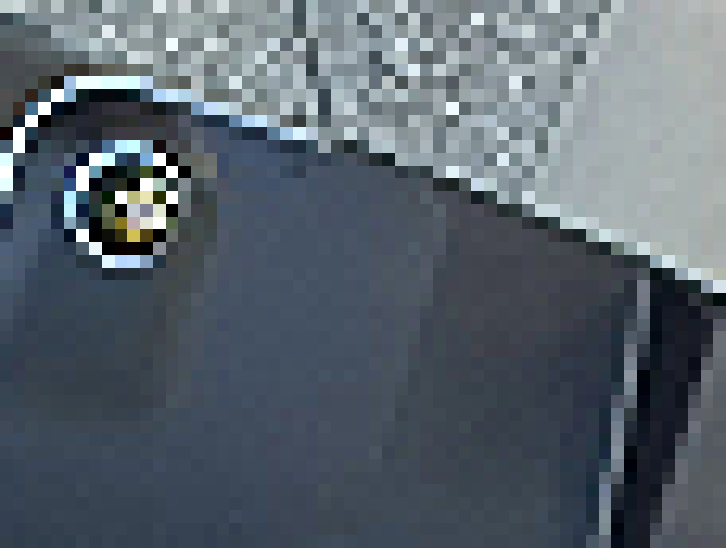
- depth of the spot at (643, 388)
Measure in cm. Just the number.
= 73.0
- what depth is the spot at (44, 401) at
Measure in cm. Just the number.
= 49.0
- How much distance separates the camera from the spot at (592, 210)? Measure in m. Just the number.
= 1.013
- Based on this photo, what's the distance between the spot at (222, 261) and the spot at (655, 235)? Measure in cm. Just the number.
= 60.3
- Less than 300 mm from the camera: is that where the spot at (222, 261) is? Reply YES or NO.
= NO
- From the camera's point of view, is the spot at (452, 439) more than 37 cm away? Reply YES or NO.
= YES
